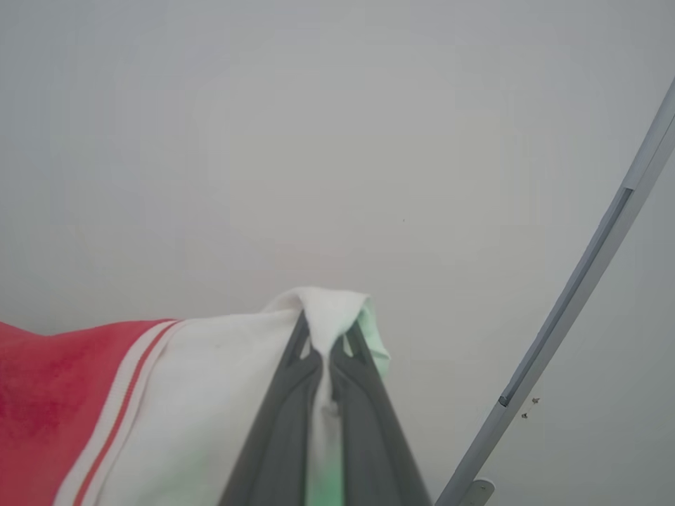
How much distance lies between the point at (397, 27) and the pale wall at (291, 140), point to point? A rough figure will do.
7in
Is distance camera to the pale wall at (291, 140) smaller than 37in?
yes
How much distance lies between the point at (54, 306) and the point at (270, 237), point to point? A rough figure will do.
20in
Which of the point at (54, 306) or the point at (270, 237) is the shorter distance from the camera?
the point at (270, 237)
